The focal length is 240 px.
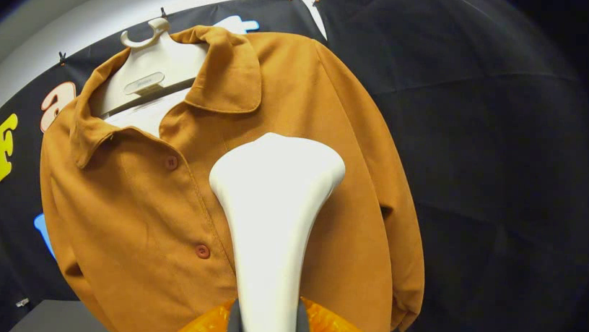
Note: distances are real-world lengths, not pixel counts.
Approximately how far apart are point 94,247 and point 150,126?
17.5 cm

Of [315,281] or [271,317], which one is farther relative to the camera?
[315,281]

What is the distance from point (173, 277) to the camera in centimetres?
19.5

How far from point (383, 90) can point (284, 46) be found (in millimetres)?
671

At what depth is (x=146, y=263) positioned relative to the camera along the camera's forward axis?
0.192 m

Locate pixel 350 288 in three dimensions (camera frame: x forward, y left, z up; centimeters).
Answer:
(22.3, -6.6, -15.1)

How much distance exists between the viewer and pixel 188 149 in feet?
0.693

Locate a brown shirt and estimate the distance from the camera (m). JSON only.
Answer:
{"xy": [183, 210], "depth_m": 0.202}

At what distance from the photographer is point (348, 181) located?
0.238m

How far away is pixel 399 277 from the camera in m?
0.253

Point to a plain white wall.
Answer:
(105, 9)

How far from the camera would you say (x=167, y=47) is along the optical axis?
0.237 meters

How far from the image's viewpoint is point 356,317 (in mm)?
215

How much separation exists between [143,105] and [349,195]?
25.4cm

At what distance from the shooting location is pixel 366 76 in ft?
2.890

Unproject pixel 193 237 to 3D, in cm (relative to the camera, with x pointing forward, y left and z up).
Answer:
(19.9, 9.5, -7.6)

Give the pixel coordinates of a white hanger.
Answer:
(149,68)

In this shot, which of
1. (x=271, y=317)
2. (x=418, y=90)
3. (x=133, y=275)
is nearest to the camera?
(x=271, y=317)

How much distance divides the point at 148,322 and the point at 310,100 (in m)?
0.350

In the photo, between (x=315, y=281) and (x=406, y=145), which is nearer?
(x=315, y=281)
